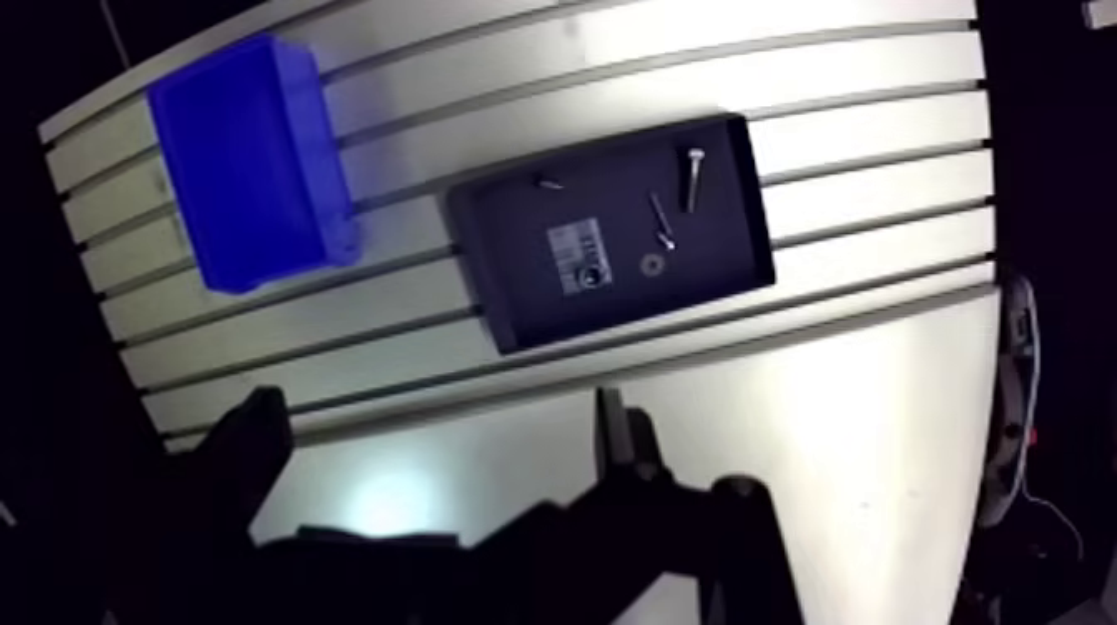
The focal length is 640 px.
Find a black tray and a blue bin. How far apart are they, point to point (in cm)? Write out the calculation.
Black tray: pixel (575, 271), depth ≈ 46.3 cm
Blue bin: pixel (238, 107), depth ≈ 41.6 cm
Gap in the image plane ≈ 28.2 cm
Depth gap = 46.3 - 41.6 = 4.7 cm
Total distance = √(gap in the image plane² + depth gap²) = √(28.2² + 4.7²) = 28.6 cm
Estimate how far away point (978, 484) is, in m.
0.536
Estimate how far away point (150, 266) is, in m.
0.467
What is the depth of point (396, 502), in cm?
54.3
